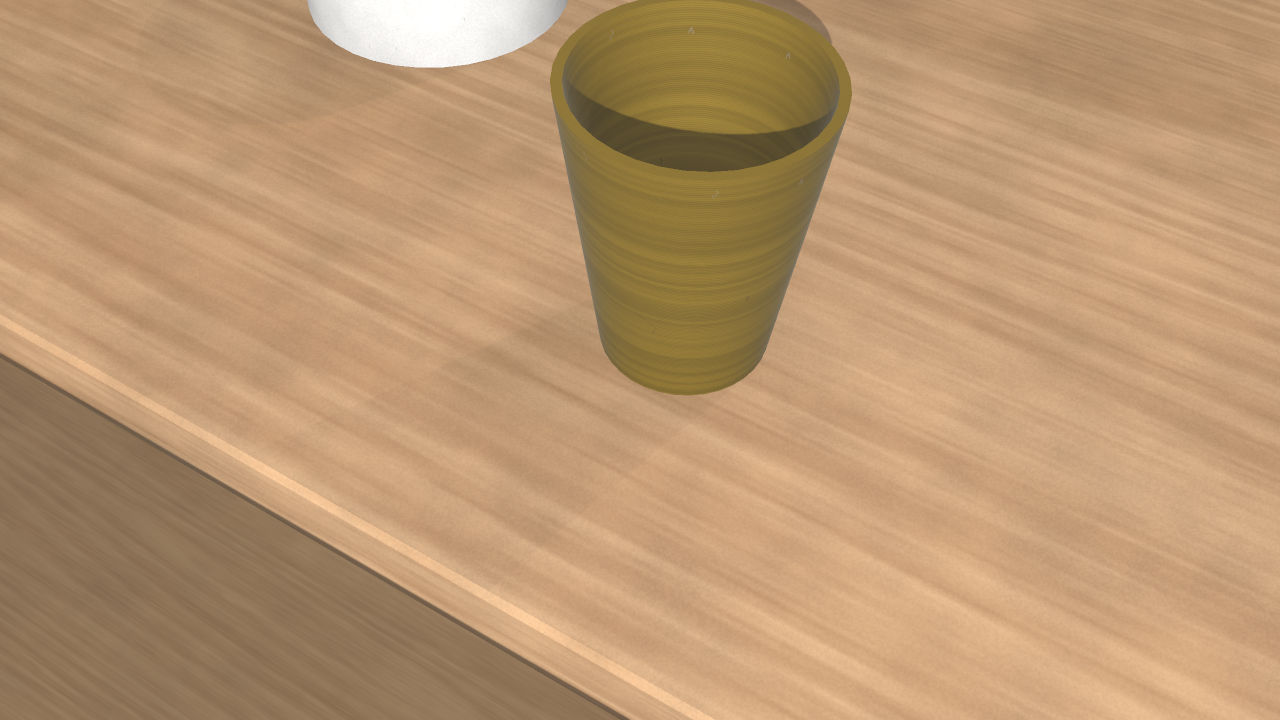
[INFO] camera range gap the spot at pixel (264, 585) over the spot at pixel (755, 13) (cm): 66.6
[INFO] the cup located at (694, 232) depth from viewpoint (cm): 28.5
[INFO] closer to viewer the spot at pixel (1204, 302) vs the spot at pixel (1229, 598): spot at pixel (1229, 598)
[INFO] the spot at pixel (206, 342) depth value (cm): 36.0
